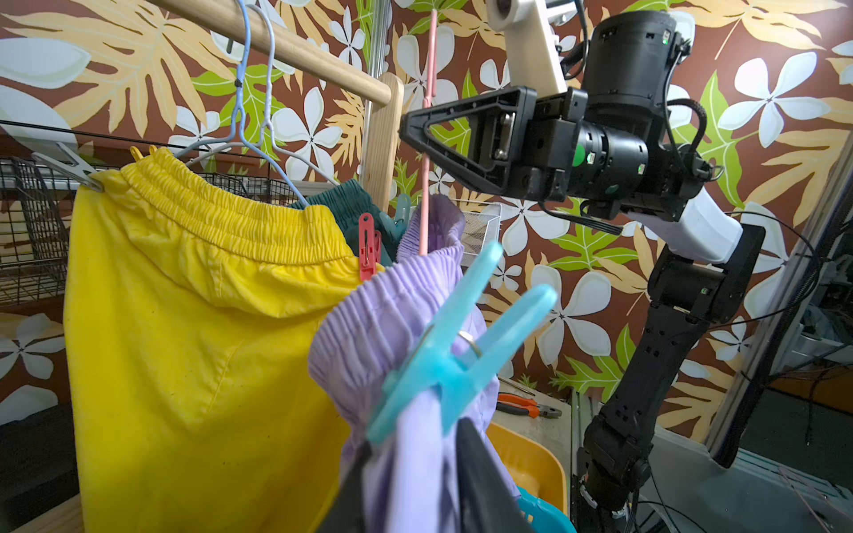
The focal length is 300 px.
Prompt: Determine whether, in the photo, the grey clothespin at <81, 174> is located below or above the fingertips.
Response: above

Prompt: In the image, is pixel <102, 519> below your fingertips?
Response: yes

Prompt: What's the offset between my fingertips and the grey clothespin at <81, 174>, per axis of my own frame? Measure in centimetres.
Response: left by 35.3, up by 2.6 and forward by 25.1

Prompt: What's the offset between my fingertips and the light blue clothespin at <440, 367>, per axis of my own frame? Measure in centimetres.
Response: right by 0.4, up by 2.5 and forward by 0.1

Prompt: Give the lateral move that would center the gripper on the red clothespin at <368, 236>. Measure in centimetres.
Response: left by 4.5

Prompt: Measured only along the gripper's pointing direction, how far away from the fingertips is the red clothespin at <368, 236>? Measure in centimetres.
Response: 16.6

